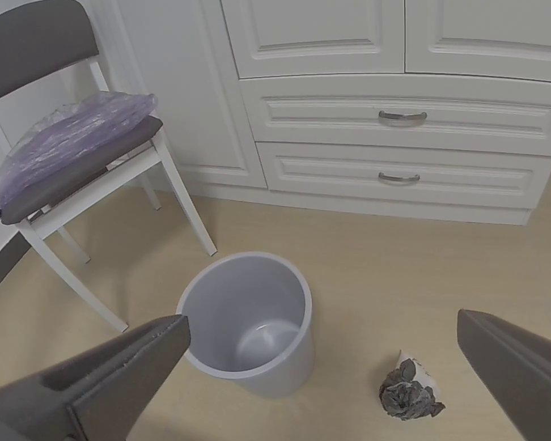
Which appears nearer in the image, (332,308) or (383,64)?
(383,64)

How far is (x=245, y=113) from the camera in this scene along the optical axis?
74.8 centimetres

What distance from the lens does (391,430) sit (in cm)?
47.6

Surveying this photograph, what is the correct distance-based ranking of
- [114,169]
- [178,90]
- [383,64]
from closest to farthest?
[383,64] → [114,169] → [178,90]

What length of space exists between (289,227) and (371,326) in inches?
15.35

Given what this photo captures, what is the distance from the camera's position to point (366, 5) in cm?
45.2

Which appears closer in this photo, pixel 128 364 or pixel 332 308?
pixel 128 364

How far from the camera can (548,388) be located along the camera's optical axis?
0.045 m

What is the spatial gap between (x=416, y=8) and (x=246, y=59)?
397mm

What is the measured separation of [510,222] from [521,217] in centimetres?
3.8

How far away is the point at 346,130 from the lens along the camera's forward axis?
0.672m

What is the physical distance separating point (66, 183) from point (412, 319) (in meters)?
0.770

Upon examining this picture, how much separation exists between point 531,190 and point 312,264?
619 mm

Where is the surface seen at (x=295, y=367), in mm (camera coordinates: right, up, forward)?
(27, -241, 466)

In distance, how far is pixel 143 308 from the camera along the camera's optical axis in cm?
80.5

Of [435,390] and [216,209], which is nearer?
[435,390]

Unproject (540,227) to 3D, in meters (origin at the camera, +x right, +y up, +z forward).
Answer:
(0.773, -0.050, 0.663)

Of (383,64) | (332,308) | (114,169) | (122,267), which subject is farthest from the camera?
(122,267)

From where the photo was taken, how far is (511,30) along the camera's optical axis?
1.206ft

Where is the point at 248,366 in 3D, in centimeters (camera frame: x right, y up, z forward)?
(-6.7, -32.8, 64.3)

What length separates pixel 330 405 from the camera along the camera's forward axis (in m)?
0.542

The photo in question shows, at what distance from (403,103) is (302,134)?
269 mm

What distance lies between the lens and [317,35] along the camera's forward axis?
0.533 metres
